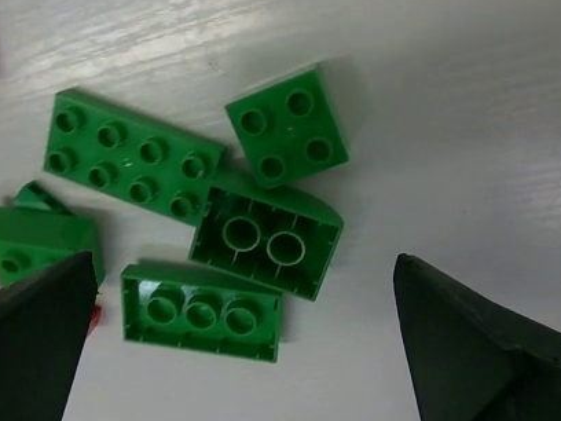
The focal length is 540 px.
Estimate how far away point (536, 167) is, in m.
0.183
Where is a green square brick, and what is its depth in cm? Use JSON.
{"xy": [286, 128], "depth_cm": 17.2}
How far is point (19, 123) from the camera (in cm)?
20.6
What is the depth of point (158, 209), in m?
0.200
